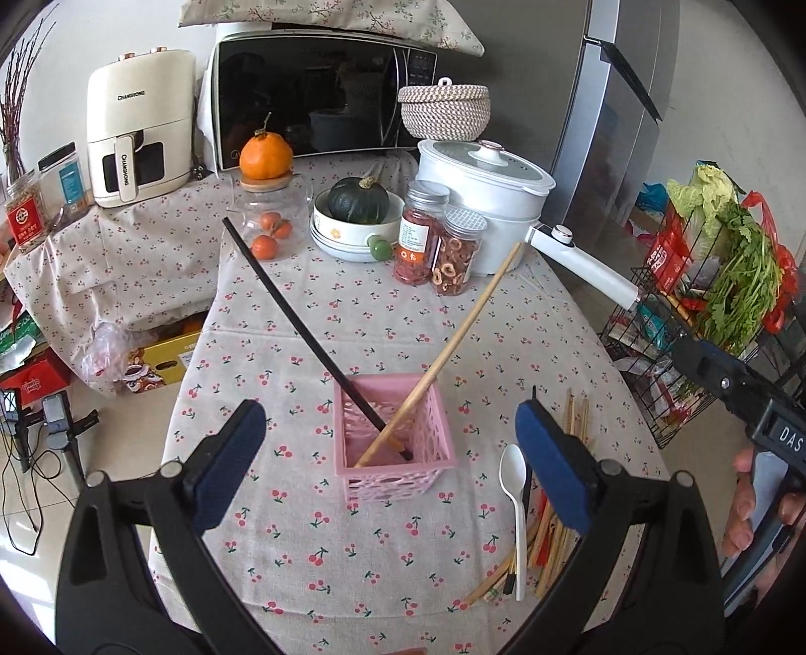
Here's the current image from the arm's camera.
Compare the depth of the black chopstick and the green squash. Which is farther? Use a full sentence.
Of the black chopstick and the green squash, the camera is farther from the green squash.
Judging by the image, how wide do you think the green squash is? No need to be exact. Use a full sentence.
The green squash is approximately 10 centimetres in width.
